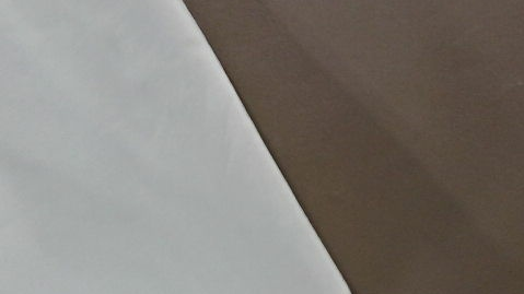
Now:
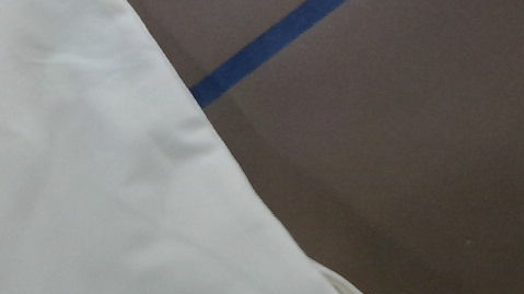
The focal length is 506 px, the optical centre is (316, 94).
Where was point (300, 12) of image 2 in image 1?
out of view
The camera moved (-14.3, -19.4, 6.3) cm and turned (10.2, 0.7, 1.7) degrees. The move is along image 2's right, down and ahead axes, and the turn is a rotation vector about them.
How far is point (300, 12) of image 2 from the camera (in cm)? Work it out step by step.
Match in image 1: out of view, so can't triangulate
Estimated depth ≈ 20.0 cm
